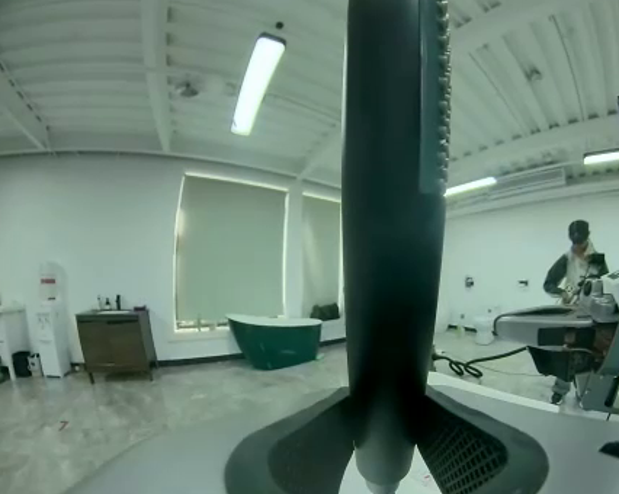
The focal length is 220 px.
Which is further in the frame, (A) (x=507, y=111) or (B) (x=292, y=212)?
(B) (x=292, y=212)

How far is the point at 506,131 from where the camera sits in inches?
69.11

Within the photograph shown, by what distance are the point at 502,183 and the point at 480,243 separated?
1367 millimetres

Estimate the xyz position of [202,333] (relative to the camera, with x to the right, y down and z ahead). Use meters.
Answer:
(-1.513, 1.128, 2.897)

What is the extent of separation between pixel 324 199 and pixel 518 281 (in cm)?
385.1

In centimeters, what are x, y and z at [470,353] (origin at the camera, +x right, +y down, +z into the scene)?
(229.3, 158.2, 238.9)

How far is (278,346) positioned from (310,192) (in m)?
2.540

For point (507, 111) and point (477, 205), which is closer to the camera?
point (507, 111)

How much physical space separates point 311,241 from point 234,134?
6.507ft

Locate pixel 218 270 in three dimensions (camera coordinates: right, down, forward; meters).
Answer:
(-1.322, 0.324, 3.229)

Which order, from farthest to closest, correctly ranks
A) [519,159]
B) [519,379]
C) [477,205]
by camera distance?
1. [477,205]
2. [519,159]
3. [519,379]

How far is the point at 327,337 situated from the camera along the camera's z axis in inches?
138.64

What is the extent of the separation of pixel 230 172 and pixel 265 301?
203.6cm

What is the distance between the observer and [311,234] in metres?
3.824

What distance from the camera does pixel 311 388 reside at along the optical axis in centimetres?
205.6

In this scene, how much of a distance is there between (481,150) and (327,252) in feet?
9.519

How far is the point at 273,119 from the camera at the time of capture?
8.277ft

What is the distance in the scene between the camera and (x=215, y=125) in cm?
262.7

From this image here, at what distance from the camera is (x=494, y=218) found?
318.1 cm

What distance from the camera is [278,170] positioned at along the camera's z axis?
3375 mm

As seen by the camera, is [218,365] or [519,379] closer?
[519,379]

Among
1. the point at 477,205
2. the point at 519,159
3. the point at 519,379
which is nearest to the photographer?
the point at 519,379

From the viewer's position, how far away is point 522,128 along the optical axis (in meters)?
1.602
